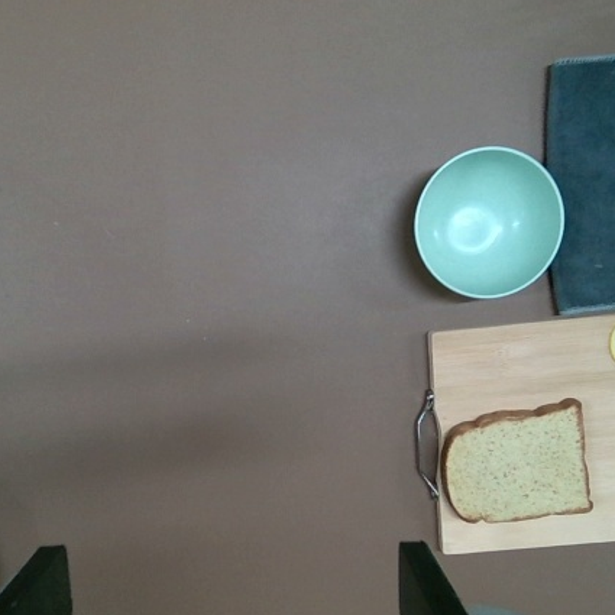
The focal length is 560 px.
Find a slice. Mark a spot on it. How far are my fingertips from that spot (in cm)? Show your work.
Where the fingertips would meet: pixel (235, 551), depth ≈ 16.4 cm
Slice: pixel (515, 465), depth ≈ 55.5 cm
Ahead = object depth − fingertip depth = 55.5 − 16.4 = 39.1 cm
Right of the fingertips ≈ 25.3 cm
Down from the fingertips ≈ 5.7 cm
Straight-line distance = √(ahead² + right² + down²) = √(39.1² + 25.3² + 5.7²) = 46.9 cm
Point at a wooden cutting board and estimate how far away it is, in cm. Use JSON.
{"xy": [518, 366], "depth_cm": 55.8}
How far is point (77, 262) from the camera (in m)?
0.56
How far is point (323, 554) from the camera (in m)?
0.60
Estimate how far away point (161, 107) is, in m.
0.54
